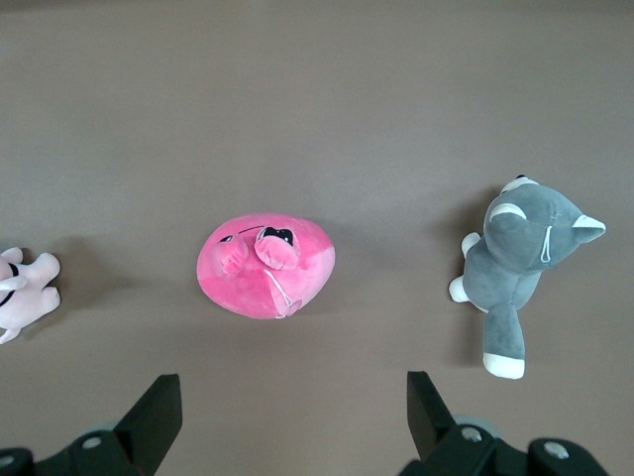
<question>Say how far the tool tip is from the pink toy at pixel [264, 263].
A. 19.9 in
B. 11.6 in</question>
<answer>B</answer>
